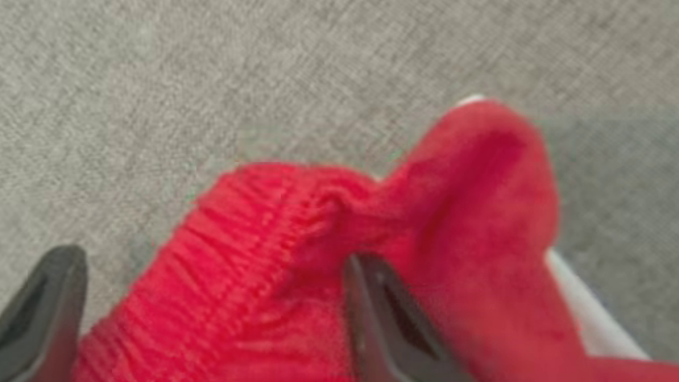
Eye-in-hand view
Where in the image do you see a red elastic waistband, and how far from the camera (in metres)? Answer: column 263, row 219, 0.091 m
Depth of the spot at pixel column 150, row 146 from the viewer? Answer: 0.114 m.
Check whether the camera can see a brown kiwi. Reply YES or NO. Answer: NO.
